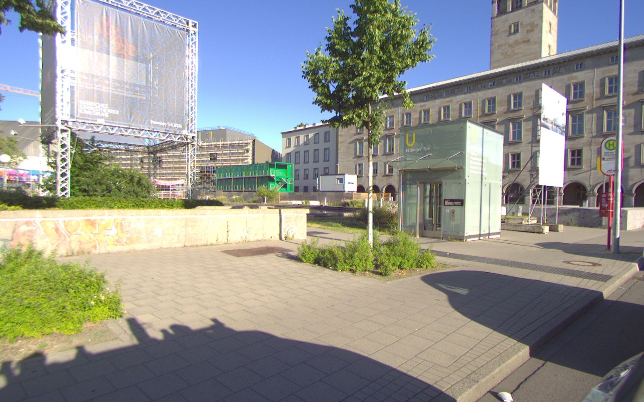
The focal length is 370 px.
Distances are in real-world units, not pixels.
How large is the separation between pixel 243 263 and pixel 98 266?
8.51 ft

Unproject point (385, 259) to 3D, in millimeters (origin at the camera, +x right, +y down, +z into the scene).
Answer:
(1232, 1095, 7323)

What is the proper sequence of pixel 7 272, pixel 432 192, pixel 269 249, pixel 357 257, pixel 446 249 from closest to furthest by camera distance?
pixel 7 272, pixel 357 257, pixel 269 249, pixel 446 249, pixel 432 192

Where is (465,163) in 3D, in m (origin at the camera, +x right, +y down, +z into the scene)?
(5.08, -1.28, 13.53)

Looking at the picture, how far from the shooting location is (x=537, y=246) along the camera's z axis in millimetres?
12370

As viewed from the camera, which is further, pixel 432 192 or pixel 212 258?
pixel 432 192

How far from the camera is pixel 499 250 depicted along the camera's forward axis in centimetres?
1082

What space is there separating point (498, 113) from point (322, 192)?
29.2m

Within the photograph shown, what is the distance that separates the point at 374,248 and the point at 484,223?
7.82 metres

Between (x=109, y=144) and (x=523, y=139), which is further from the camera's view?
(x=523, y=139)

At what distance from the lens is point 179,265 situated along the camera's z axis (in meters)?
6.89

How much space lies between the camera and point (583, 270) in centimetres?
800

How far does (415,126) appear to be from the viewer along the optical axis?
49.3ft

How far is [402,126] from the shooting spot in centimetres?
1533

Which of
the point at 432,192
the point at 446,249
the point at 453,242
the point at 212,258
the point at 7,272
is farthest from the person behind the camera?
the point at 432,192

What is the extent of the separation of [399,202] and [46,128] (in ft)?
48.3

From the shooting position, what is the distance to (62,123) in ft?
45.4

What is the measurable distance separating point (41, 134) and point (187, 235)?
11.6m

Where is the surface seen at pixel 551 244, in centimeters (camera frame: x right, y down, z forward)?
(789, 145, 1326)

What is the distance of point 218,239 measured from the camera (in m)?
9.93

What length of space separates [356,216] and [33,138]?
15.6 metres

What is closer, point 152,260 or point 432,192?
point 152,260

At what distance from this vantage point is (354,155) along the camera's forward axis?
2989 inches
